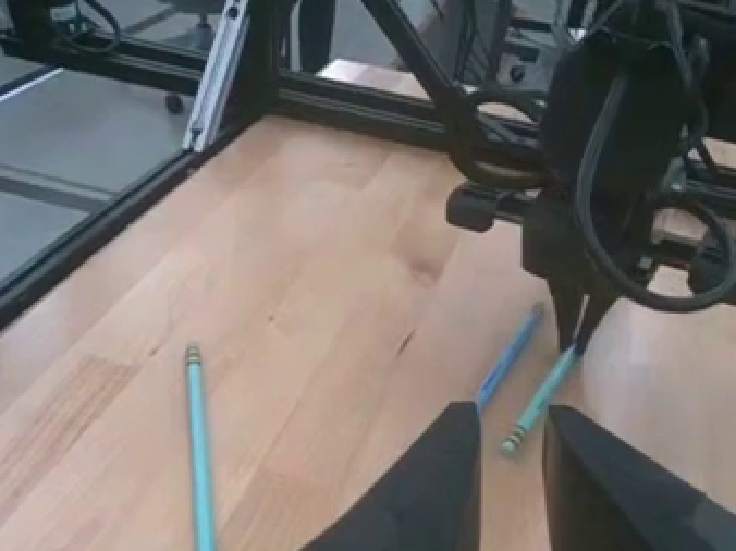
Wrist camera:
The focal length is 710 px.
* **forward end effector travel left to the light-blue pencil at (x=194, y=358) (centimetres):** 29
* **the light-blue pencil at (x=194, y=358) left-right relation to gripper:** left
